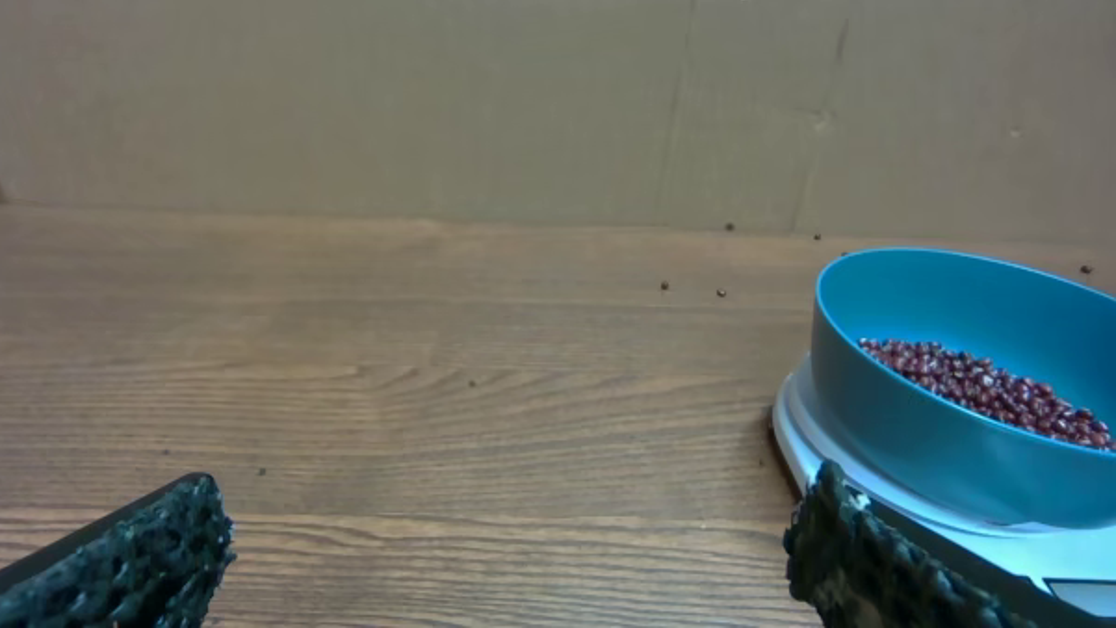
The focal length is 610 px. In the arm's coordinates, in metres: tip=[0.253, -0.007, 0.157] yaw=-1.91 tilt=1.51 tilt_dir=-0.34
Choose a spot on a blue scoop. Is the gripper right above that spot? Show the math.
Blue scoop: pixel (977, 303)
Going straight down, the gripper lands: below the image
Error right in the image ≈ 0.265 m
Error up in the image ≈ 0.234 m
Image right, in the arm's axes = (cos(yaw), sin(yaw)) = (cos(-1.91), sin(-1.91)) = (-0.333, -0.943)
Image up, in the arm's axes = (-sin(yaw), cos(yaw)) = (0.943, -0.333)
Move = error right · image right + error up · image up = 0.265 · (-0.333, -0.943) + 0.234 · (0.943, -0.333) = (0.132, -0.328) m
Goal = tip + move = (0.253, -0.007) + (0.132, -0.328) = (0.385, -0.335) m
Distance to move = √(0.132² + (-0.328)²) = 0.354 m
Lined up (within 0.02 m)? 0.354 ≥ 0.02, so no
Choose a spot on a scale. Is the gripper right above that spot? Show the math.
Scale: pixel (1061, 556)
Going straight down, the gripper lands: below the image
Error right in the image ≈ 0.246 m
Error up in the image ≈ 0.110 m
Image right, in the arm's axes = (cos(yaw), sin(yaw)) = (cos(-1.91), sin(-1.91)) = (-0.333, -0.943)
Image up, in the arm's axes = (-sin(yaw), cos(yaw)) = (0.943, -0.333)
Move = error right · image right + error up · image up = 0.246 · (-0.333, -0.943) + 0.110 · (0.943, -0.333) = (0.022, -0.269) m
Goal = tip + move = (0.253, -0.007) + (0.022, -0.269) = (0.275, -0.276) m
Distance to move = √(0.022² + (-0.269)²) = 0.270 m
Lined up (within 0.02 m)? 0.270 ≥ 0.02, so no
